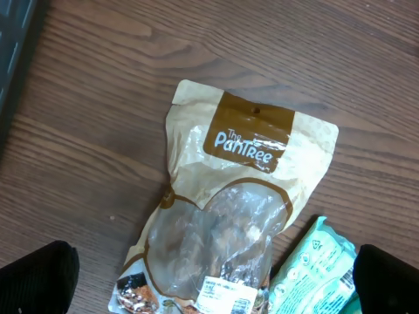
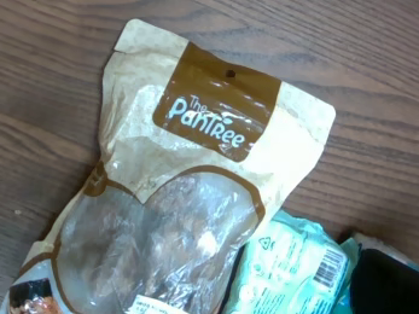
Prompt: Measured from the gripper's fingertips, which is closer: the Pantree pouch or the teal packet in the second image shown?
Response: The Pantree pouch.

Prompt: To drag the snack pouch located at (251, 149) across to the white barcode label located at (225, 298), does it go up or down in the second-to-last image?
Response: Down.

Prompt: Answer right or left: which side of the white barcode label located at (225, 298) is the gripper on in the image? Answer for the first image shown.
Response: Left.

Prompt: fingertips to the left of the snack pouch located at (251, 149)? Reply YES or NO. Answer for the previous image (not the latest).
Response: YES.

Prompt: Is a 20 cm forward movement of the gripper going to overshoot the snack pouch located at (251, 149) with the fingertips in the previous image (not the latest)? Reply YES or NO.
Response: YES.

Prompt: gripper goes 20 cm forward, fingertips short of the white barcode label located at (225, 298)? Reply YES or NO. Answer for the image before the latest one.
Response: NO.

